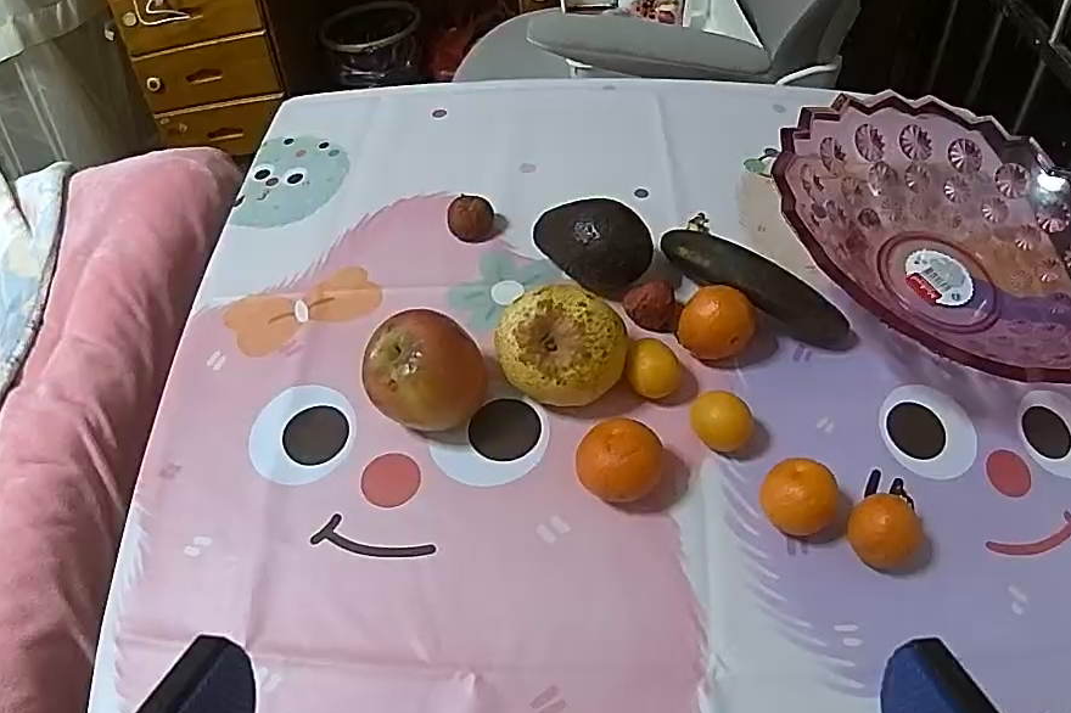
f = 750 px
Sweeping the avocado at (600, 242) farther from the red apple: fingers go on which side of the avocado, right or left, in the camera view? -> left
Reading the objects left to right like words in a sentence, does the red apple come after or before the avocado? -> before
